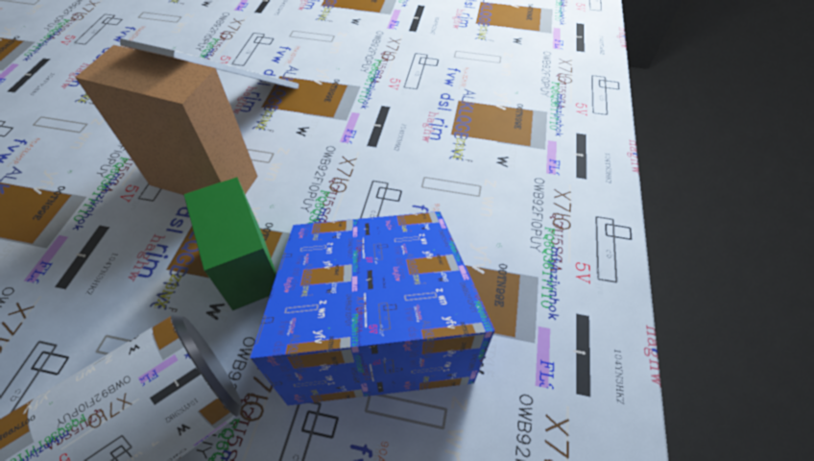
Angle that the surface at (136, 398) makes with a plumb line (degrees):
70 deg
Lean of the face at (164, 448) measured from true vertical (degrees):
18 deg
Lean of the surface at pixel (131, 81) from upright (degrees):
90 deg
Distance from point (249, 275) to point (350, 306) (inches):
3.7 in
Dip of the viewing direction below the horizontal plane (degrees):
55 deg
